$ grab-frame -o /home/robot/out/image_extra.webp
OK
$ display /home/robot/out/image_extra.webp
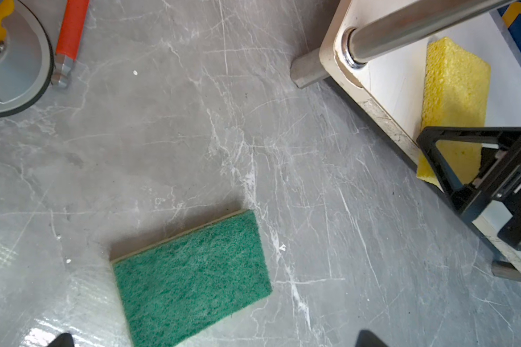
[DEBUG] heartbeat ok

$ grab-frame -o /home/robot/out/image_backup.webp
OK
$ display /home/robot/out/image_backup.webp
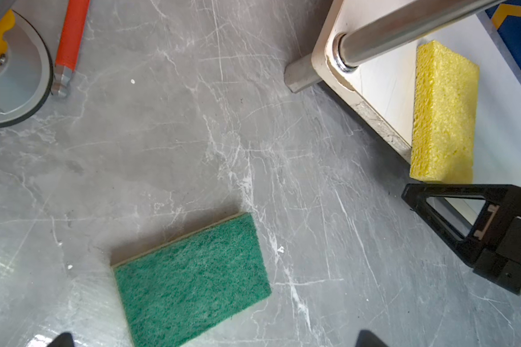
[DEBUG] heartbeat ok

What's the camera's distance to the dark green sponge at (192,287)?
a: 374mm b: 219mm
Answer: b
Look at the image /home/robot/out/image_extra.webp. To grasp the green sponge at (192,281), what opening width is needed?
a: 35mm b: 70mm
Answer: b
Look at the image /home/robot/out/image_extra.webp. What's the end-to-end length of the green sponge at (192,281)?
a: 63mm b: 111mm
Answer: b
